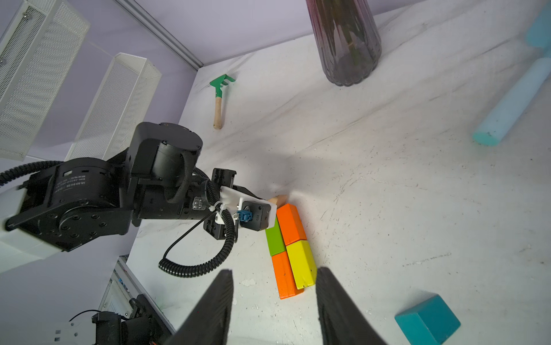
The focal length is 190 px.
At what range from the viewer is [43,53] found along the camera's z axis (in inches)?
16.01

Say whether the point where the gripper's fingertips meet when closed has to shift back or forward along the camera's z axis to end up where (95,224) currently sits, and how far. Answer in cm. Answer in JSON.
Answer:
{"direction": "forward", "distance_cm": 10.9}

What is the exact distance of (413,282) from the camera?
244mm

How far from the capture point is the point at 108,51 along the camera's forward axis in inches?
22.61

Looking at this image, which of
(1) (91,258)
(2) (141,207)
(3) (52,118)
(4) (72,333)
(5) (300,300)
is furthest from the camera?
(1) (91,258)

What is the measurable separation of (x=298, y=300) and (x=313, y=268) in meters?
0.06

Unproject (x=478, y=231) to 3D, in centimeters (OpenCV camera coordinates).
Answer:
(24.3, 6.9, 22.6)

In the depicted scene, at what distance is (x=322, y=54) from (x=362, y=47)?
0.07 m

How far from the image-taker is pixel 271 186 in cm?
40.6

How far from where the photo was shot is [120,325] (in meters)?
0.42

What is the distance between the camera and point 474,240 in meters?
0.23

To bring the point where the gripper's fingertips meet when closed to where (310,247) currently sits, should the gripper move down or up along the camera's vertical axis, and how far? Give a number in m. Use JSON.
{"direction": "down", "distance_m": 0.072}

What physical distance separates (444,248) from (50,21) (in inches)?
31.01

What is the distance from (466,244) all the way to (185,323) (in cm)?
31.0

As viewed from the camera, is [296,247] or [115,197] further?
[296,247]

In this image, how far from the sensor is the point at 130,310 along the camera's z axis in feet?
1.79

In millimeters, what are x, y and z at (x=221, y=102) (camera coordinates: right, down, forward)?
(-148, -182, 570)

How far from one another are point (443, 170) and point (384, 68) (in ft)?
0.63

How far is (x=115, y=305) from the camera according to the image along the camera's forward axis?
60.0 centimetres

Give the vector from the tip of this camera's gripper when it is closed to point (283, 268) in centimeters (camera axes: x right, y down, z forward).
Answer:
(1.7, 10.0, 21.5)

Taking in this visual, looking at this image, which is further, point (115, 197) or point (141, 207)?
point (141, 207)

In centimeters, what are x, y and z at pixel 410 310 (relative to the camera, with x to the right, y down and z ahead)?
(16.6, 15.9, 23.1)

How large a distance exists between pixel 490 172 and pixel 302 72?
359 mm

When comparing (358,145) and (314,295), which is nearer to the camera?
(314,295)

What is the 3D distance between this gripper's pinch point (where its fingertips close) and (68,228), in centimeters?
22.4

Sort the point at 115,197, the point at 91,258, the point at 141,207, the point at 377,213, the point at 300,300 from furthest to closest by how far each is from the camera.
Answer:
the point at 91,258 → the point at 300,300 → the point at 377,213 → the point at 141,207 → the point at 115,197

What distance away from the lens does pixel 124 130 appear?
0.51 m
